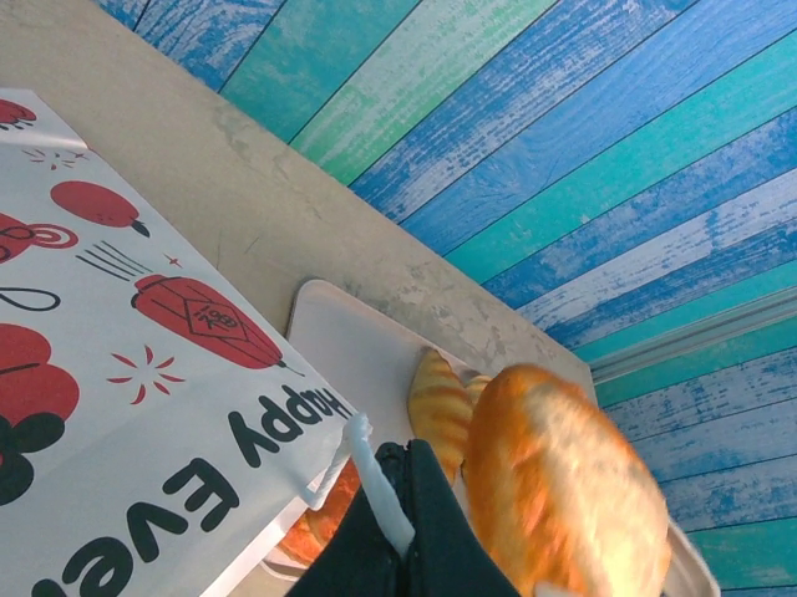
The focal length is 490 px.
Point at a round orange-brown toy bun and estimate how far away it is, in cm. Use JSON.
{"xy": [325, 521], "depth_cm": 34.8}
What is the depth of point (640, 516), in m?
0.23
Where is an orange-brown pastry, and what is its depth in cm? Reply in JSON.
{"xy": [568, 509], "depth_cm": 21.8}
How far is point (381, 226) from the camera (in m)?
0.64
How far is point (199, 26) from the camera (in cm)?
48.8
